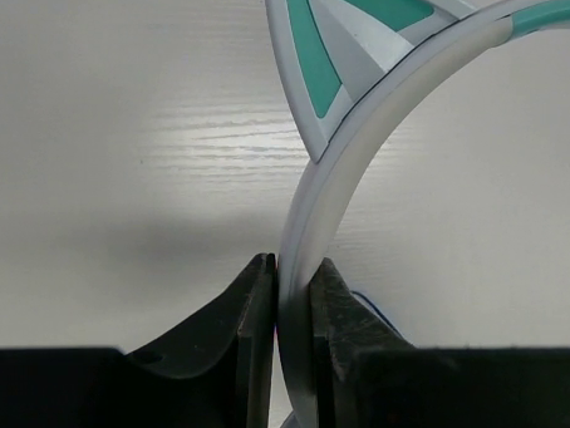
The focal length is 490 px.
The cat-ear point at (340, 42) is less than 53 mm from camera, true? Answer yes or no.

no

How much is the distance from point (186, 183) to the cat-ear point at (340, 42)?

180 mm

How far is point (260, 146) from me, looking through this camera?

297 mm

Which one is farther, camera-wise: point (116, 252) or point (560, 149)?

point (560, 149)

